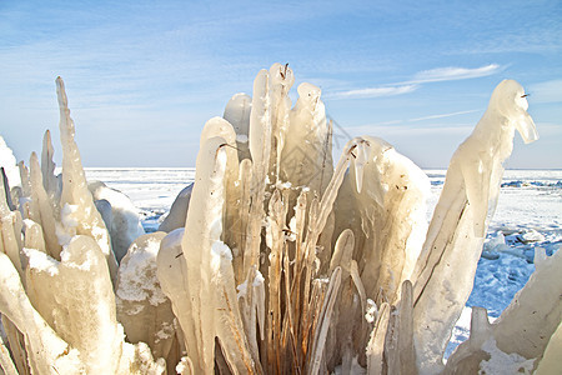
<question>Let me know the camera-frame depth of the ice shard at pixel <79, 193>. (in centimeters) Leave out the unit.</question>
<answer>99.6</answer>
